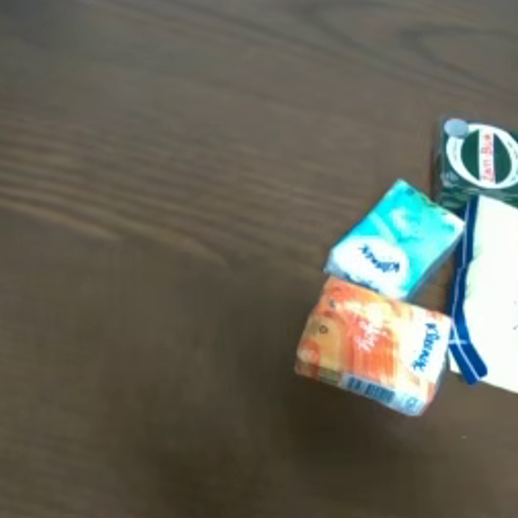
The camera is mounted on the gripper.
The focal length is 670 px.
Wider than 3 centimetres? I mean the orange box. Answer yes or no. Yes.
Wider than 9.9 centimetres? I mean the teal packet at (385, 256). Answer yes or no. No.
